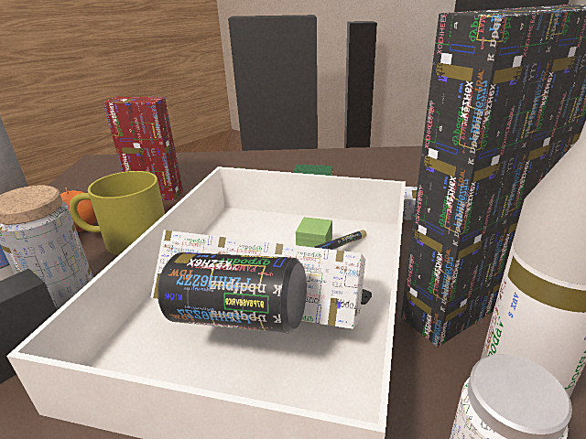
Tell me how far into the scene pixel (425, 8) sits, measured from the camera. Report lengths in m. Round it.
2.39
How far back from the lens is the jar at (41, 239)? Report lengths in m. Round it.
0.44
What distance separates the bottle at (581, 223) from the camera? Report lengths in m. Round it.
0.25
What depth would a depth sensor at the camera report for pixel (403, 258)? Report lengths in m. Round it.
0.55
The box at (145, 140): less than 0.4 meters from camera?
No.
